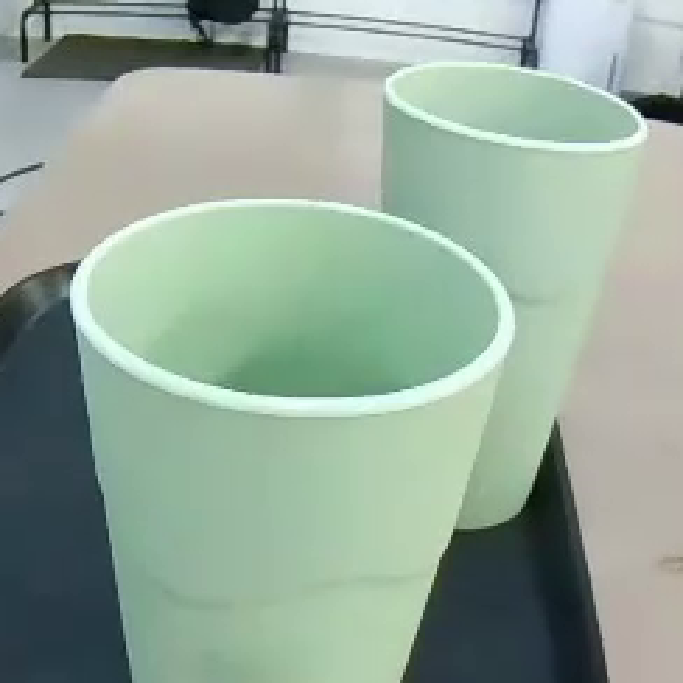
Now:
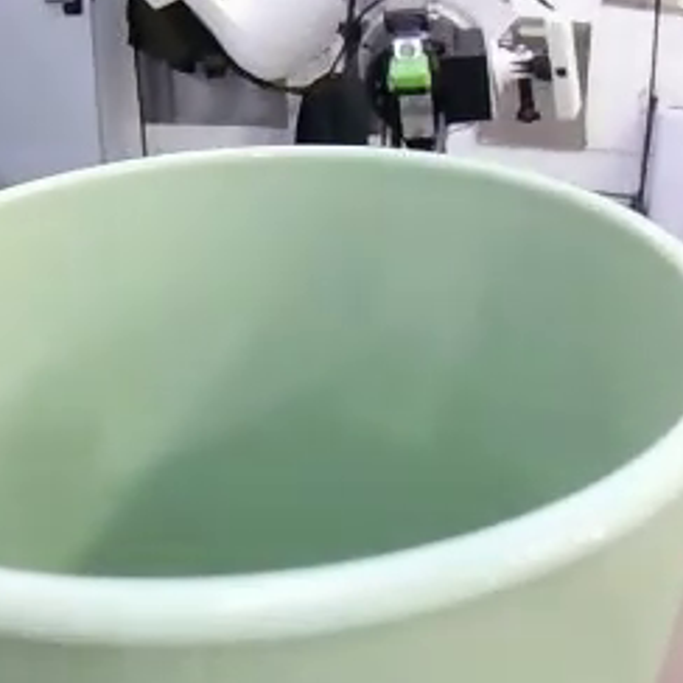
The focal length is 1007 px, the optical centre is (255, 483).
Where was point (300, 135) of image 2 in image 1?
out of view
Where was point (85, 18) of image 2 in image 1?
out of view
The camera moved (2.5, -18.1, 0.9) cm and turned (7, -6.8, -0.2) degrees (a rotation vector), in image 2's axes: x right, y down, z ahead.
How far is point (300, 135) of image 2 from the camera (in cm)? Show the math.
Match in image 1: out of view, so can't triangulate
Estimated depth ≈ 364.0 cm
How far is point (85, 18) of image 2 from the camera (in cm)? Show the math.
Match in image 1: out of view, so can't triangulate
Estimated depth ≈ 348.6 cm
